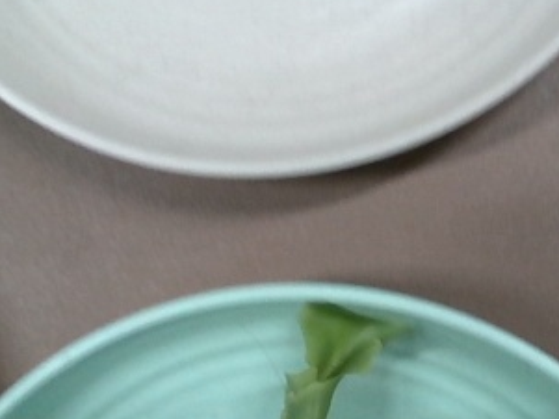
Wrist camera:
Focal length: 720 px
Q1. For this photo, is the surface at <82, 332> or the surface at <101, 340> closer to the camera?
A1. It's the surface at <101, 340>.

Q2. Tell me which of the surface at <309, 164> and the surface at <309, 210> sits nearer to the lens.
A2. Closer: the surface at <309, 164>

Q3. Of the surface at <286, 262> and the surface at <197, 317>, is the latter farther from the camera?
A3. no

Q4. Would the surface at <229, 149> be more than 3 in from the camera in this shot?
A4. yes

